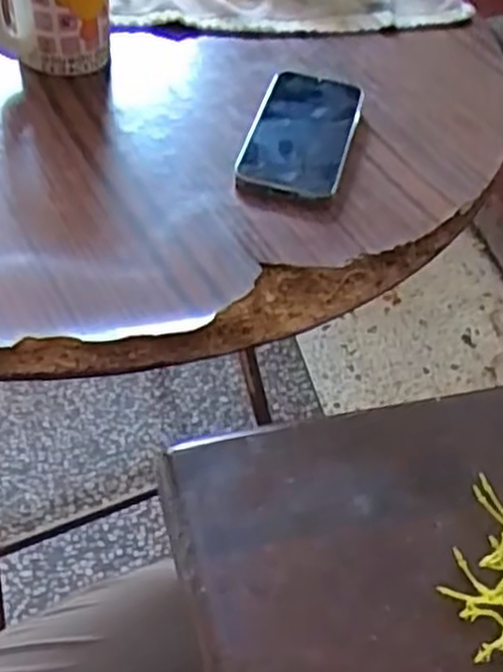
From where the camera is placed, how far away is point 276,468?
1.287 ft

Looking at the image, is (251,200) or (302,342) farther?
(302,342)

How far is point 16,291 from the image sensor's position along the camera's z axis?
531 mm

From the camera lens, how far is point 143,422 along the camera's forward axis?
4.720 feet

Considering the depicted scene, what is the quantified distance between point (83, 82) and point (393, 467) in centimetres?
49.6

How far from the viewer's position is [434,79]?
0.786 meters

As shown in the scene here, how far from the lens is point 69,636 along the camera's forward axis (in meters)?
0.543

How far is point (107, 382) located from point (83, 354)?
996mm

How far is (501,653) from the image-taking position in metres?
0.330

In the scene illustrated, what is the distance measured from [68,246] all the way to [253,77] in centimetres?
28.1

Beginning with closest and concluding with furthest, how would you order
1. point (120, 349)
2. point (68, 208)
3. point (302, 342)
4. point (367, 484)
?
point (367, 484), point (120, 349), point (68, 208), point (302, 342)

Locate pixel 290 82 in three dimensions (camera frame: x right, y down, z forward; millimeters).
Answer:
(35, -222, 716)

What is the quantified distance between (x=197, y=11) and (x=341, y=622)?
65.6cm

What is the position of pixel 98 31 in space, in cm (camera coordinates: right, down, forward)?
(-13.2, -26.3, 71.5)

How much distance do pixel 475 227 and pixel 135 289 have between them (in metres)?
1.427

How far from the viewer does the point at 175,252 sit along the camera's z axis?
22.44 inches

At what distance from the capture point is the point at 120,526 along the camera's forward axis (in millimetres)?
1249

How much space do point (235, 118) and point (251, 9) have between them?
0.684 feet

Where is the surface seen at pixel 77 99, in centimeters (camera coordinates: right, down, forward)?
(-14.6, -19.9, 69.4)

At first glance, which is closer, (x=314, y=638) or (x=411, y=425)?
(x=314, y=638)

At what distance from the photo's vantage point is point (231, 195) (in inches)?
24.32

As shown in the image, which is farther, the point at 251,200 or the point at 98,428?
the point at 98,428

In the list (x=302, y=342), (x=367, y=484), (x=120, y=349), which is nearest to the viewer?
(x=367, y=484)
